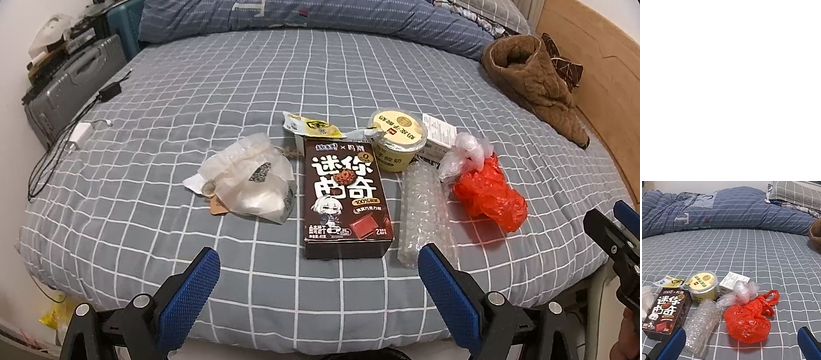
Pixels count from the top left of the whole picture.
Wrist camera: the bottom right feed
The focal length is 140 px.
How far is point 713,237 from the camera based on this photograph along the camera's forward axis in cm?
85.3

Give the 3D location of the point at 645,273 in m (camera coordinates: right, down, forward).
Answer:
(-0.392, 0.002, 0.540)

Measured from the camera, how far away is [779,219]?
0.871m

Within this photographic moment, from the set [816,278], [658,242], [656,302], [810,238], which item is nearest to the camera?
[656,302]

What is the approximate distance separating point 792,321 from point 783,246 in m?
0.499

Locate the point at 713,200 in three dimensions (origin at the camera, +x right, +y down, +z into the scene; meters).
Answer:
(-0.138, -0.523, 0.926)

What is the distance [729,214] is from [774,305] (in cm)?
74.1

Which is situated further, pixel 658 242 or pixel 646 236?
pixel 646 236

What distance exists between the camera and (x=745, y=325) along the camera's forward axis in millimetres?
240

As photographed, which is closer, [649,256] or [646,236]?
[649,256]

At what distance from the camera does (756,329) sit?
0.771 ft

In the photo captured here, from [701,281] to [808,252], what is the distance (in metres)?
0.590

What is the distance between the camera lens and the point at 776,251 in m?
0.667

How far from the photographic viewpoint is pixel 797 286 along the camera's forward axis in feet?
1.405

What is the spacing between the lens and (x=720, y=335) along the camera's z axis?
0.954 ft

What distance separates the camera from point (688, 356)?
24.9 centimetres

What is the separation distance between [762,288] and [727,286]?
11.9 centimetres

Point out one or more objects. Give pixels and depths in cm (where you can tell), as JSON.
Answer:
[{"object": "clear plastic bag", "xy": [739, 293]}, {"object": "pillow", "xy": [802, 195], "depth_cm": 84.0}, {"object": "yellow yogurt cup", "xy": [704, 286], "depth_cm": 35.7}, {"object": "red plastic bag", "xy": [748, 322], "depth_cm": 24.4}, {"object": "small white box", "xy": [734, 281]}, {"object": "dark brown cookie box", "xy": [668, 314], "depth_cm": 30.0}]
